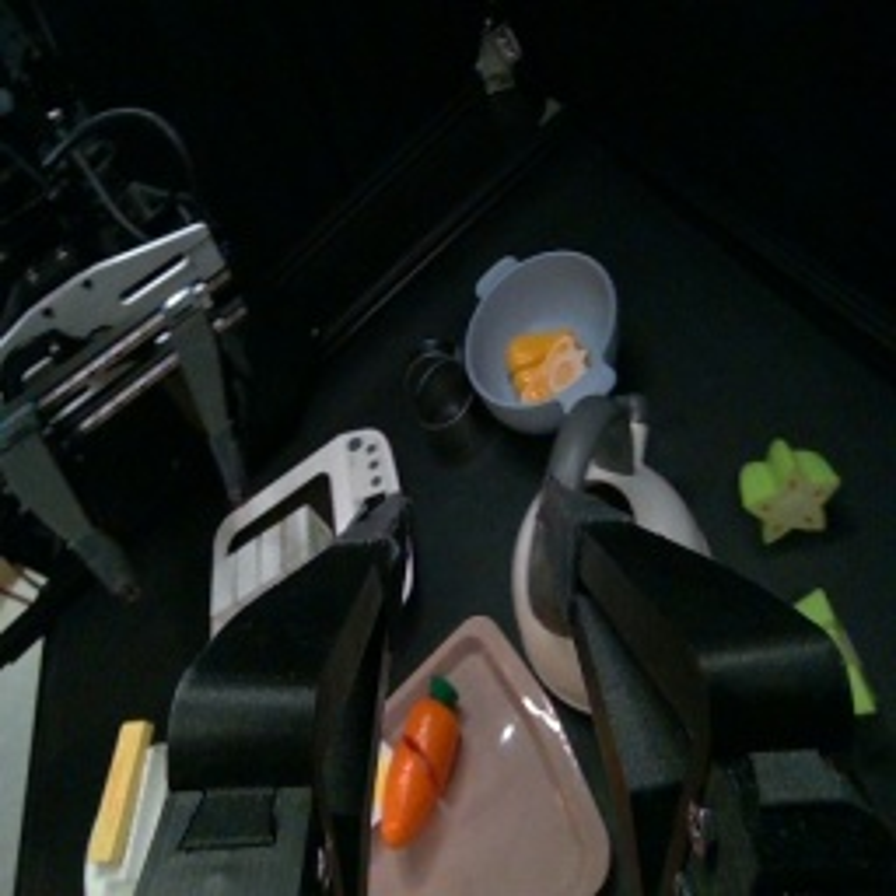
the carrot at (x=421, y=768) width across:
3.5 centimeters
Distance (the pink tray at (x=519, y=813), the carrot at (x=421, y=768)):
6.0 centimeters
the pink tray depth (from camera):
31.8 centimeters
